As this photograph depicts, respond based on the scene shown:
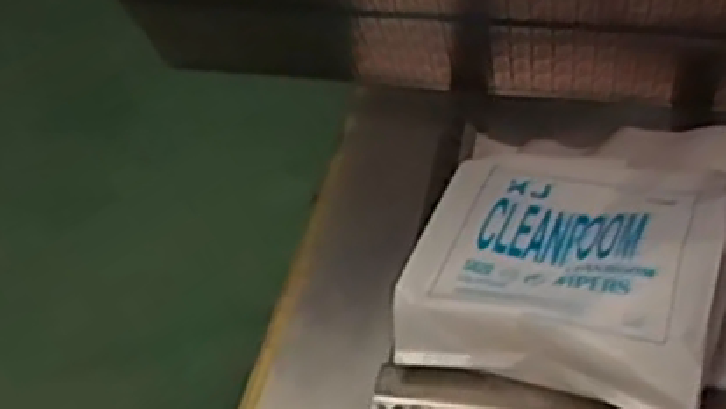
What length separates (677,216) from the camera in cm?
58.1

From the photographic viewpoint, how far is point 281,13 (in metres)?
0.71

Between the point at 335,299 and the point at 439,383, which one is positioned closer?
the point at 439,383

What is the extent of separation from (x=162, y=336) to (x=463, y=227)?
0.78 meters

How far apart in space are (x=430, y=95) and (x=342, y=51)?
0.08 metres

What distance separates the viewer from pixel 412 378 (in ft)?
1.94

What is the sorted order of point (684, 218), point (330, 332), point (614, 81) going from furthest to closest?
point (614, 81), point (330, 332), point (684, 218)

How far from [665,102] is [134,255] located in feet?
2.68

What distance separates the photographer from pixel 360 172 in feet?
2.47

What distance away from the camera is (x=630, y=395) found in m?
0.54

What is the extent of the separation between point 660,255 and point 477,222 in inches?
4.62

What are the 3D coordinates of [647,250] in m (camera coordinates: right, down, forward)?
(0.159, 0.025, 0.563)

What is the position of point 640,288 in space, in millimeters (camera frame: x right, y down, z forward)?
(148, 45, 539)

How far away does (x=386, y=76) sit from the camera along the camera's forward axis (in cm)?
78.1

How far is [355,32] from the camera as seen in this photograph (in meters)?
0.72

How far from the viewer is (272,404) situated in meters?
0.62

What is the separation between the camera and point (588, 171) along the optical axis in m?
0.65

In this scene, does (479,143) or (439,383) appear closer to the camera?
(439,383)

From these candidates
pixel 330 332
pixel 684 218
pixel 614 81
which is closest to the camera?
pixel 684 218

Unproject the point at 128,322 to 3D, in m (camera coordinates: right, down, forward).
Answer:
(-0.295, 0.150, 1.339)

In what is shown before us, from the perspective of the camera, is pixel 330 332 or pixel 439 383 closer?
pixel 439 383

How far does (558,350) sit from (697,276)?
85 mm

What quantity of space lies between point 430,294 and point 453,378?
0.05 meters
